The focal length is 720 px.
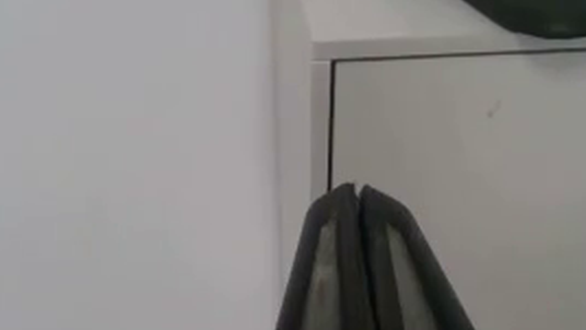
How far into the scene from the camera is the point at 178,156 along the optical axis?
0.625 metres

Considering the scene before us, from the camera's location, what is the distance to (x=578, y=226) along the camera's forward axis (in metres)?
0.389

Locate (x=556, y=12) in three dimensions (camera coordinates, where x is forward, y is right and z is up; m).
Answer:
(0.304, 0.110, 0.063)

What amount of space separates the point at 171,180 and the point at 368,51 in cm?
36.2

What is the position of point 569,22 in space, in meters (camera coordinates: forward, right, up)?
(0.304, 0.115, 0.059)

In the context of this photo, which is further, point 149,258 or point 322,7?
point 149,258

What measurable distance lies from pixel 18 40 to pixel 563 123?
406 mm

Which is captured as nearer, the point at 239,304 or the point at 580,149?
the point at 580,149

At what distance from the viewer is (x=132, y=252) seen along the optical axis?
26.67 inches

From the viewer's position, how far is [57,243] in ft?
2.180

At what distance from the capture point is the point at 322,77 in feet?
1.030

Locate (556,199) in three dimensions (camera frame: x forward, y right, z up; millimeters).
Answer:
(375, 139, -19)

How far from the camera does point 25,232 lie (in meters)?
0.653

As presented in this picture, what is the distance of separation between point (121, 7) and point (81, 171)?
152 millimetres

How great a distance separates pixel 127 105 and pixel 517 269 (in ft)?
1.124

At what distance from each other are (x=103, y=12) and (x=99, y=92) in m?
0.067

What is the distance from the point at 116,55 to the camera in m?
0.571

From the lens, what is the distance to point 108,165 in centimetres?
62.4

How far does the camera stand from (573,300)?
1.393ft

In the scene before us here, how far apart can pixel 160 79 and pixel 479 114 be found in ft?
1.042
